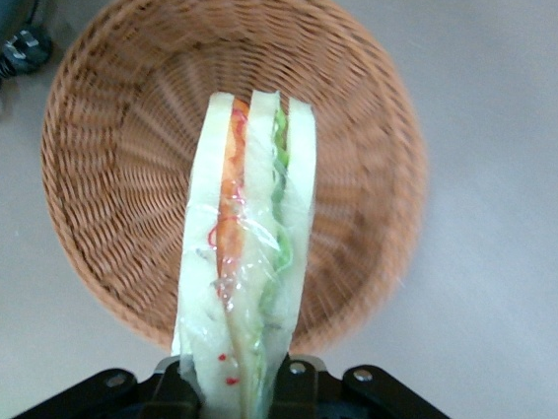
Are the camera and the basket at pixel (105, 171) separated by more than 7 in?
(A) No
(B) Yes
B
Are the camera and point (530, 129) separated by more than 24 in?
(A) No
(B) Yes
A
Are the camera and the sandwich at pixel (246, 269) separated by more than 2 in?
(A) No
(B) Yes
B
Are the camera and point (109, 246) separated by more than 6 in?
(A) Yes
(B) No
A
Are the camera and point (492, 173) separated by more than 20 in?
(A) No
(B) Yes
A
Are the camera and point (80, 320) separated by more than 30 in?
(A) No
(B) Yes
A
